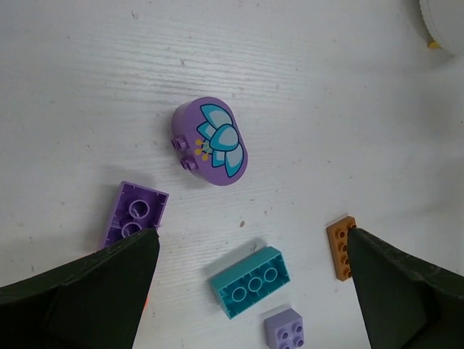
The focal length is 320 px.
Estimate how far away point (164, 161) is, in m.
0.24
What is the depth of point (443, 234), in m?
0.43
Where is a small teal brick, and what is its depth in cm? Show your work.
Pixel: (261, 273)
Endpoints: (240, 260), (262, 299)
Size in pixels = √((262 - 240)² + (299 - 260)²) = 45 px
Actual size ≈ 3.8 cm
Distance from the camera = focal length · actual size / size in pixels = 320 · 3.8 / 45 = 27.0 cm
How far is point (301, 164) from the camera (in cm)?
29.7
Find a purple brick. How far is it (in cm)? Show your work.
Pixel: (285, 329)
Endpoints: (267, 340), (302, 324)
Size in pixels = √((302 - 267)² + (340 - 324)²) = 38 px
Actual size ≈ 3.7 cm
Distance from the camera = focal length · actual size / size in pixels = 320 · 3.7 / 38 = 31.2 cm
